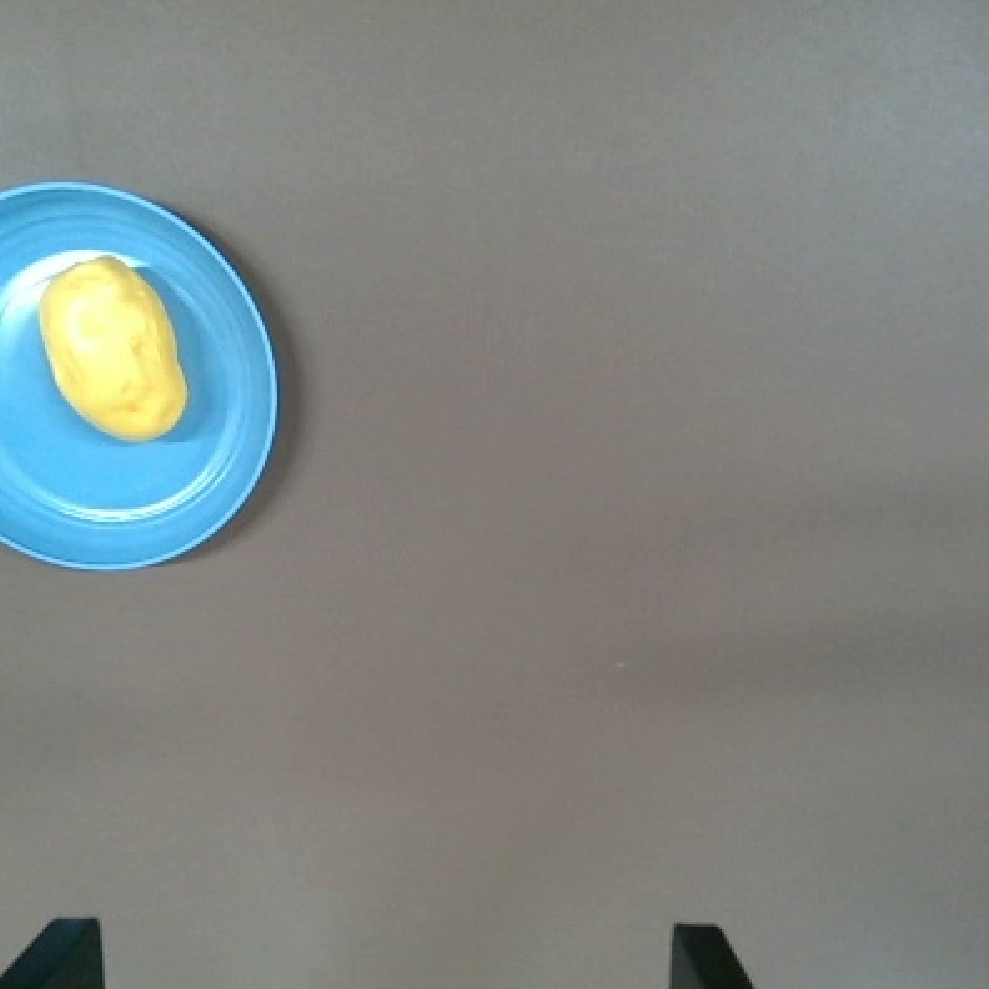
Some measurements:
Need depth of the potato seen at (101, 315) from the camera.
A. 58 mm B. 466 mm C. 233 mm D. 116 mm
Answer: B. 466 mm
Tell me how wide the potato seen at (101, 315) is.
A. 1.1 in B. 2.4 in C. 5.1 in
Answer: B. 2.4 in
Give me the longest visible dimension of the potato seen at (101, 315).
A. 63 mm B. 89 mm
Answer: B. 89 mm
